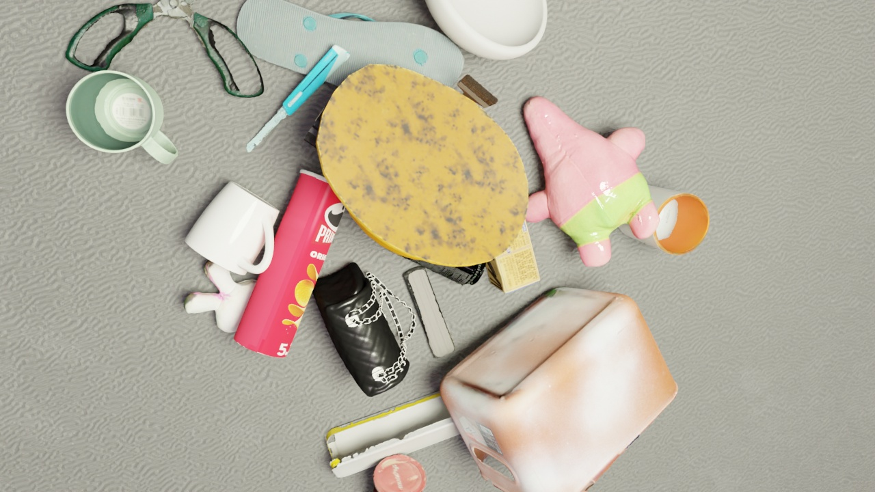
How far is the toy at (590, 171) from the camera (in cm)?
82.8
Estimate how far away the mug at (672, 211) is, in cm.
86.4
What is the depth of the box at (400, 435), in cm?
88.3
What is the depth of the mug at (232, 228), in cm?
74.3
